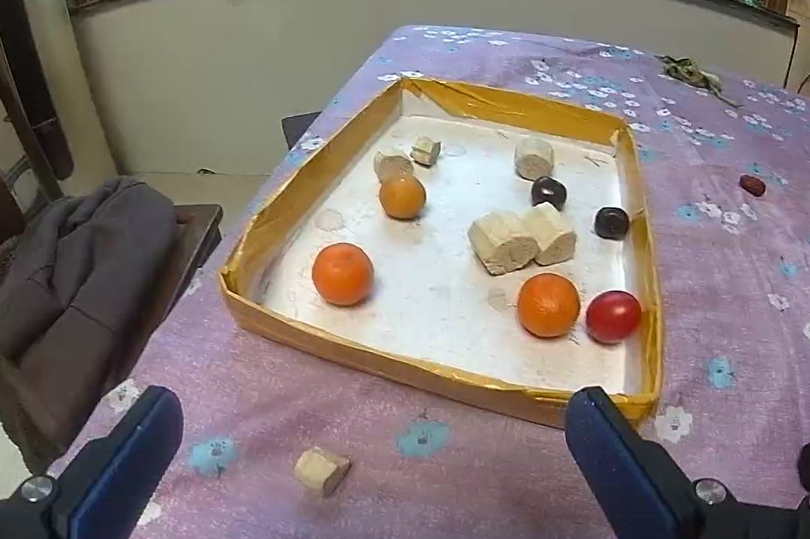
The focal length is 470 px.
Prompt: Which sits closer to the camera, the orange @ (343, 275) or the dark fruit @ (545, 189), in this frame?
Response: The orange.

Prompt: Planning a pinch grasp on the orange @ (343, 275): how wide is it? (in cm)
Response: 3.4 cm.

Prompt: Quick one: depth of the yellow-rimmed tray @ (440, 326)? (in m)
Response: 0.254 m.

